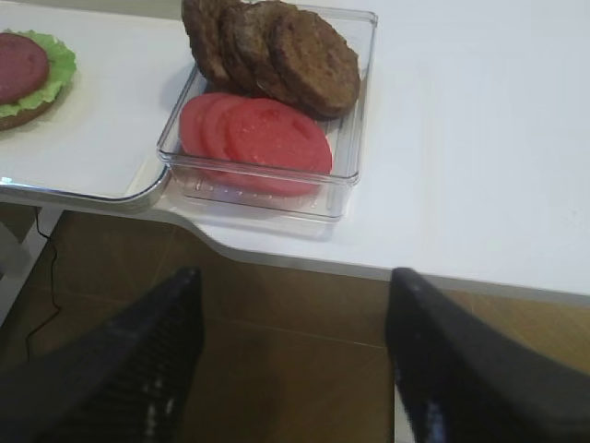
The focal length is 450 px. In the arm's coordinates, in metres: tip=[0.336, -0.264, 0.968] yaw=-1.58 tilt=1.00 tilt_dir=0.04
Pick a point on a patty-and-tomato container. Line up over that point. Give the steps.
Patty-and-tomato container: pixel (195, 173)
Going straight down, the gripper lands at: (313, 416)
Error right in the picture ≈ -0.075 m
Error up in the picture ≈ 0.143 m
Picture right, in the arm's axes = (cos(yaw), sin(yaw)) = (cos(-1.58), sin(-1.58)) = (-0.009, -1.000)
Picture up, in the arm's axes = (-sin(yaw), cos(yaw)) = (1.000, -0.009)
Move = error right × picture right + error up × picture up = -0.075 × (-0.009, -1.000) + 0.143 × (1.000, -0.009) = (0.144, 0.074) m
New position = tip + move = (0.336, -0.264) + (0.144, 0.074) = (0.480, -0.190) m
Distance to move = √(0.144² + 0.074²) = 0.162 m
Lined up to begin with (within 0.02 m)? 0.162 ≥ 0.02, so no
